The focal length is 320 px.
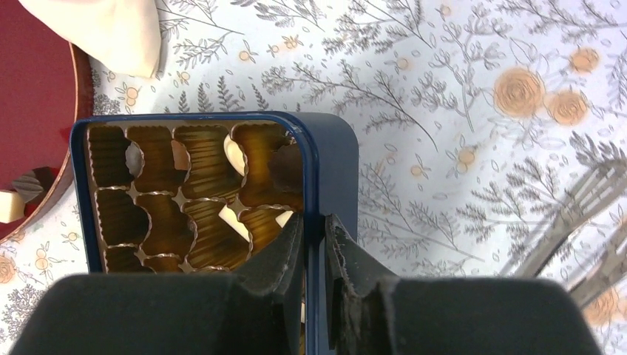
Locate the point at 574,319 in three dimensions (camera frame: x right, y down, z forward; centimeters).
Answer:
(2.6, 1.4, 3.2)

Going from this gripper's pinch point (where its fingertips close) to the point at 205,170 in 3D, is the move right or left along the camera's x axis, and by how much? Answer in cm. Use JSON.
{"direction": "left", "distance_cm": 7.1}

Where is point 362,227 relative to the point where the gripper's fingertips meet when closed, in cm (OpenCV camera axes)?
(4.0, 2.1, 12.4)

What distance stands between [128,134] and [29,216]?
0.168 m

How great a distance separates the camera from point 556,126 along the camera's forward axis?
256mm

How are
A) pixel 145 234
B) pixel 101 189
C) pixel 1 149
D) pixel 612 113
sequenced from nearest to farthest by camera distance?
1. pixel 101 189
2. pixel 145 234
3. pixel 612 113
4. pixel 1 149

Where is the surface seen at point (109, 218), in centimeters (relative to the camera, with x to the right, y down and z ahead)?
(-12.7, 2.3, 19.5)

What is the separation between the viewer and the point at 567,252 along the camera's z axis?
26.0 cm

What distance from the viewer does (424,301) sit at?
0.033 meters

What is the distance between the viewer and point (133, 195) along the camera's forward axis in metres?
0.198

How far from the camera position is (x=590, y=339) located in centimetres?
3.1

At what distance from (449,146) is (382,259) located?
4.33 inches

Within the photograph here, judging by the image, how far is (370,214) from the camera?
0.272 m

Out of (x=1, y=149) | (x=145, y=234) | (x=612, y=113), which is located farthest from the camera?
(x=1, y=149)

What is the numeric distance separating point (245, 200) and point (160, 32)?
20.2 cm

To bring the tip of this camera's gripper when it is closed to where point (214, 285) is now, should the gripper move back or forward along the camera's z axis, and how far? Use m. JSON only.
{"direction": "back", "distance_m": 0.114}

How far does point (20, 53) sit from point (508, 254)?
46.3cm

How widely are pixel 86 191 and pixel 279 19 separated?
0.196 m

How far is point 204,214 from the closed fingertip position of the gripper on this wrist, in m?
0.090

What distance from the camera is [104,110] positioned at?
28.8 centimetres

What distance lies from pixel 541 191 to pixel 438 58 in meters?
0.139

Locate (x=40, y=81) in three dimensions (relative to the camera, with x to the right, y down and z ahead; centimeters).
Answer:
(-25.0, -9.0, 28.6)

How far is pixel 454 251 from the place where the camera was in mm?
268

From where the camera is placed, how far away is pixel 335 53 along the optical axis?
0.880ft

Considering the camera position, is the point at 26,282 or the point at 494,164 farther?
the point at 26,282

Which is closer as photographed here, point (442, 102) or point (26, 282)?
point (442, 102)
